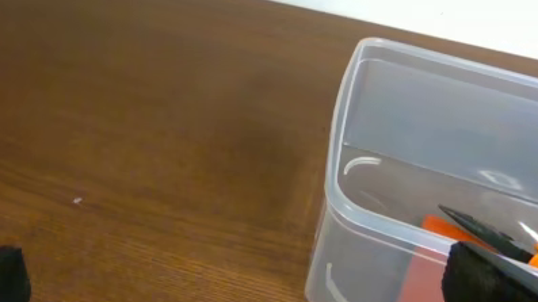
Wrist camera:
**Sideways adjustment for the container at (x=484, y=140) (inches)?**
About 7.6 inches to the right, I think.

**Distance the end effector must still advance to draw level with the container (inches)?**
The container: 9.2 inches.

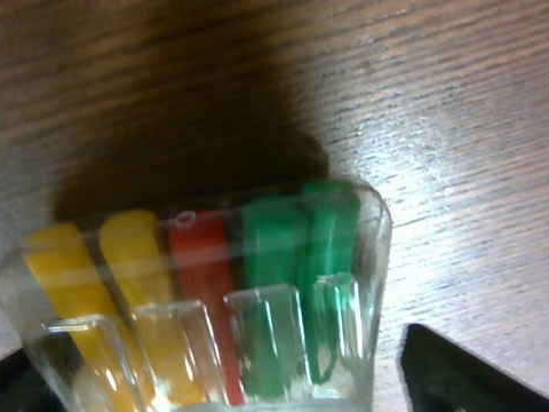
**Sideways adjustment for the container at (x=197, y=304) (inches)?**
About 0.3 inches to the left, I think.

